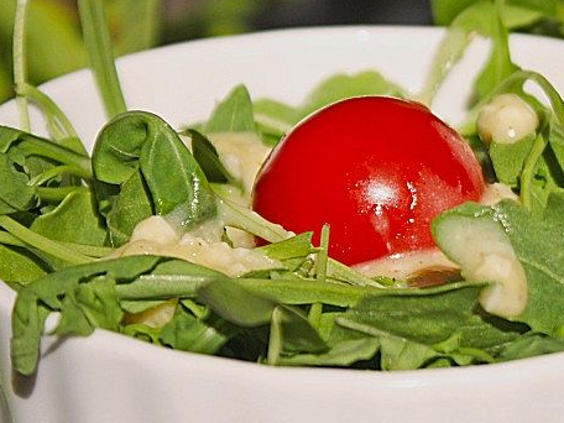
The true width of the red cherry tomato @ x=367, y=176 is three centimetres.
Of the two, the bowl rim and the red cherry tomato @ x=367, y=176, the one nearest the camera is the bowl rim.
